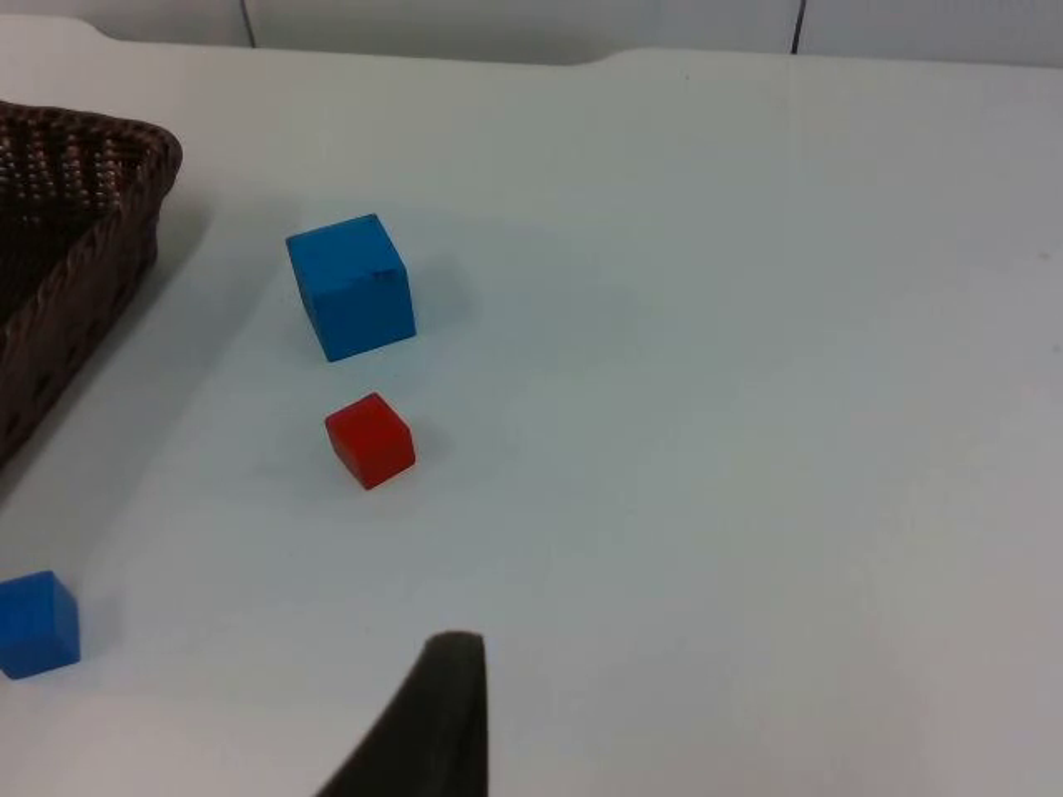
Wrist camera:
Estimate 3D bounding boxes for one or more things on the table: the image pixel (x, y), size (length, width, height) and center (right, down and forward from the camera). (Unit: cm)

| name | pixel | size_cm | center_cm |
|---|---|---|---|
| red cube | [374, 444] | [3.3, 3.0, 2.7] | [-7.5, 2.3, 47.5] |
| blue cube | [352, 283] | [5.2, 4.6, 5.2] | [-9.4, -5.4, 52.9] |

